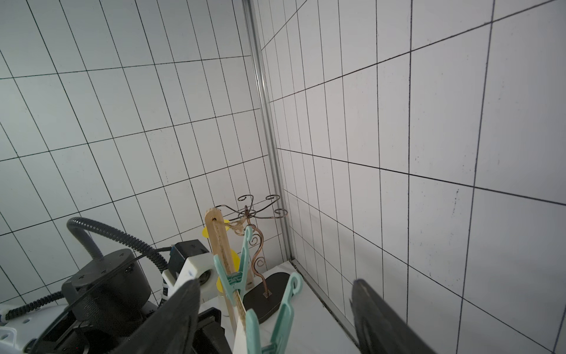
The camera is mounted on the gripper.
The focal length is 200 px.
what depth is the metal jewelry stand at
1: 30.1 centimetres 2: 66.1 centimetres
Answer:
2
